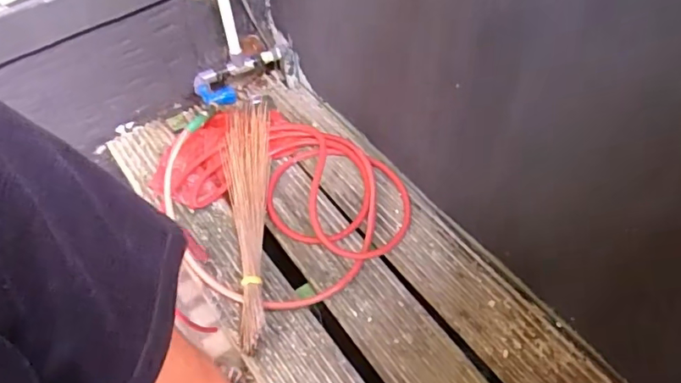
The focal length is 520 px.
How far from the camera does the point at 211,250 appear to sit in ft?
3.44

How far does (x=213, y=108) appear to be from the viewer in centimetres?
110.2

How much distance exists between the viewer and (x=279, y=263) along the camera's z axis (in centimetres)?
103.8

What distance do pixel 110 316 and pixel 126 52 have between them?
95.8cm

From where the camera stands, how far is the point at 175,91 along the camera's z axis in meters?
1.22

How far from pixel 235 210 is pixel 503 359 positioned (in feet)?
1.86

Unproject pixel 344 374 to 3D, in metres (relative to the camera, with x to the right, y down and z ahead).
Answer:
(0.007, 0.322, 0.910)

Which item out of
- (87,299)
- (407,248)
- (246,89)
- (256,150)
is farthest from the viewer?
(246,89)

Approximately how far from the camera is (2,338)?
0.620ft

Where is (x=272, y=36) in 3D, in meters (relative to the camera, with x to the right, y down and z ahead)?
(-0.165, -0.374, 1.246)

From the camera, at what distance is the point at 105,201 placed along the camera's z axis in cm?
26.5

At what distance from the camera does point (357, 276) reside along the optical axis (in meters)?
1.00

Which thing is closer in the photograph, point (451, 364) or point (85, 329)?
point (85, 329)

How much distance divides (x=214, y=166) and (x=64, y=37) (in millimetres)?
384

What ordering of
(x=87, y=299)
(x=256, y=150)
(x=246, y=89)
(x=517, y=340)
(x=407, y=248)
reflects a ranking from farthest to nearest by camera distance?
1. (x=246, y=89)
2. (x=256, y=150)
3. (x=407, y=248)
4. (x=517, y=340)
5. (x=87, y=299)

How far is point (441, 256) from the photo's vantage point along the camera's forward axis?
1011 millimetres

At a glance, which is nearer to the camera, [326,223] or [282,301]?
[282,301]

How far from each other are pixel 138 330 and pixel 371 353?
2.284ft

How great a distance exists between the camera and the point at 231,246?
41.46 inches

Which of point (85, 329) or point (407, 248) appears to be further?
point (407, 248)

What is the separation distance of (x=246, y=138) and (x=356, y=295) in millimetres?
443

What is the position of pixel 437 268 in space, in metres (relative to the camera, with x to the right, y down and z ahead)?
(0.188, 0.148, 0.997)

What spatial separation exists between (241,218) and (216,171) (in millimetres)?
187
